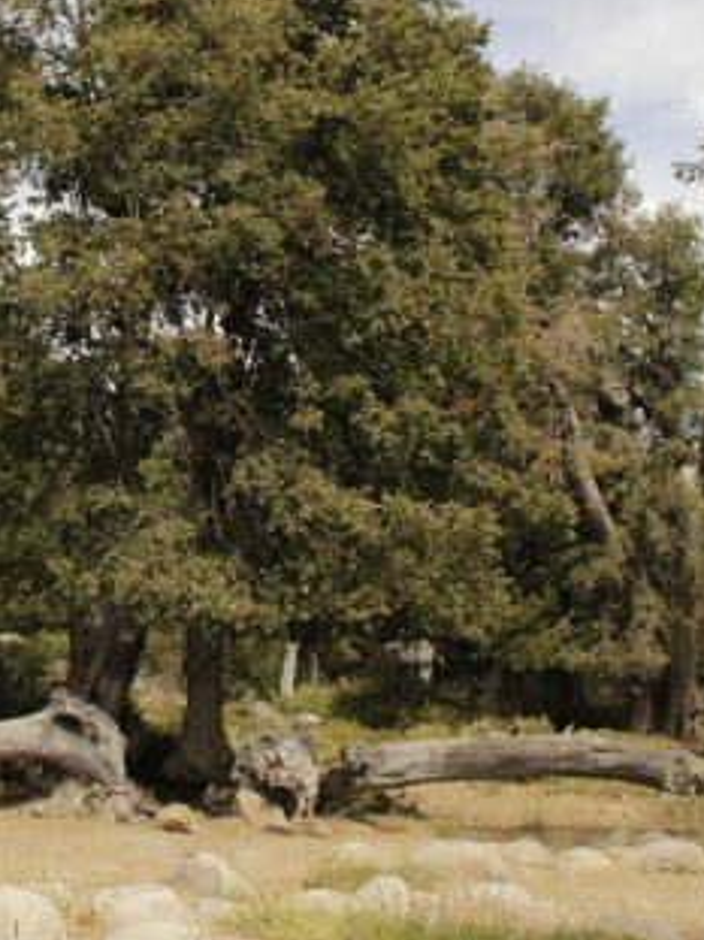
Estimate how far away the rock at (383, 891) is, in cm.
1061.7
